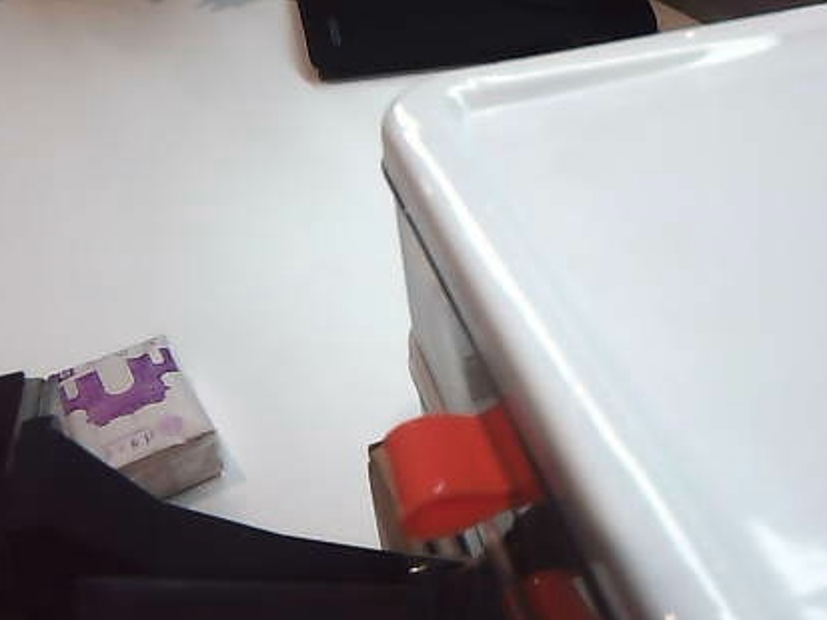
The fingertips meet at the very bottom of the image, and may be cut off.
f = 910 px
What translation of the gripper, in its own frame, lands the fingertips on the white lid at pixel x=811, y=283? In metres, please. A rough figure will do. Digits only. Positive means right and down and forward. [0.04, -0.01, 0.04]
